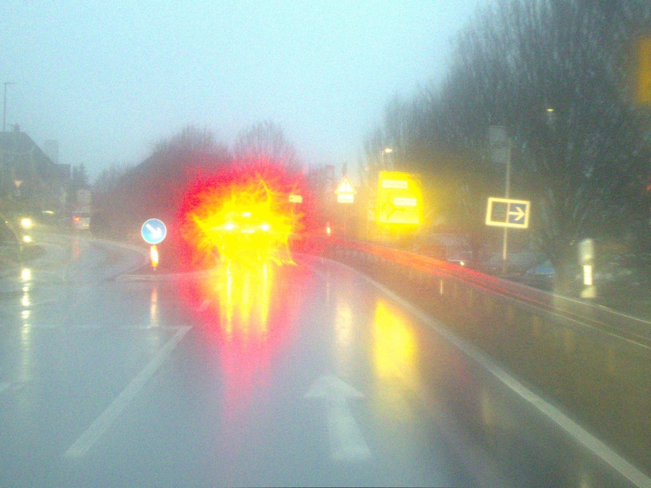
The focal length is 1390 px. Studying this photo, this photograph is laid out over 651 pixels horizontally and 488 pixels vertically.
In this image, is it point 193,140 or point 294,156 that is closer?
point 193,140

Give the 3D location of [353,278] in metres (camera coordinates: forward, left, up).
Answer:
(53.79, -1.08, -1.34)

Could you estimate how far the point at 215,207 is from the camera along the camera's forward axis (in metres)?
33.4

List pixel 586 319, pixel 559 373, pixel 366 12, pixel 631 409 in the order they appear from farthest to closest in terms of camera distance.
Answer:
pixel 366 12 → pixel 559 373 → pixel 586 319 → pixel 631 409

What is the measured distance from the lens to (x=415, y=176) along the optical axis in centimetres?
4653

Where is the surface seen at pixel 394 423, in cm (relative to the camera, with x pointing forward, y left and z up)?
(4626, -228, -590)

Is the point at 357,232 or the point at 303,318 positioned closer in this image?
the point at 357,232

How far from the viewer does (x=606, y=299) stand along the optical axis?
1290 centimetres

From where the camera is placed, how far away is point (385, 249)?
46465 mm

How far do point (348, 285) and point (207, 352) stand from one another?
2062cm

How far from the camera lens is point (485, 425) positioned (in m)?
24.6

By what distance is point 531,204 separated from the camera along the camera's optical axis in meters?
24.5

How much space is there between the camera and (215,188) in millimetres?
33364

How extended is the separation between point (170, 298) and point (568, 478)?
2136 centimetres

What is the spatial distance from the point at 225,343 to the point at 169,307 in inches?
62.0

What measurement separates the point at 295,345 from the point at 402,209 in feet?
62.0

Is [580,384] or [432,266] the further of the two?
[432,266]

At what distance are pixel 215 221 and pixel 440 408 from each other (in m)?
15.6

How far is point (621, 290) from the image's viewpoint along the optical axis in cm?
1270

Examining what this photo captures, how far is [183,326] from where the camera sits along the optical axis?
3342cm

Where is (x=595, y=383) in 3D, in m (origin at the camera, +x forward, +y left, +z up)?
(12.92, -2.50, -1.28)

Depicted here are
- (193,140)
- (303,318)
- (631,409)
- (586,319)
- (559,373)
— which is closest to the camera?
(631,409)

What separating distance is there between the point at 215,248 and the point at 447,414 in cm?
1161
